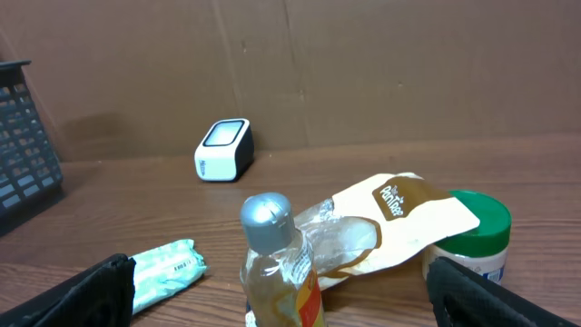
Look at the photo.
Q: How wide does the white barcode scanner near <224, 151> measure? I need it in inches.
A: 4.6 in
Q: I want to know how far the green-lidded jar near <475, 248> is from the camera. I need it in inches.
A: 9.0 in
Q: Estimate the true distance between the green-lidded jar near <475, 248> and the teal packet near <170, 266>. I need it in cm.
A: 31.4 cm
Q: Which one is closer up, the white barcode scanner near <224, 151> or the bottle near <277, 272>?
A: the bottle
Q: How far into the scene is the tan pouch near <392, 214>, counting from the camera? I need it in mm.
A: 286 mm
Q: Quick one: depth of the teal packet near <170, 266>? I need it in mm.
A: 347 mm
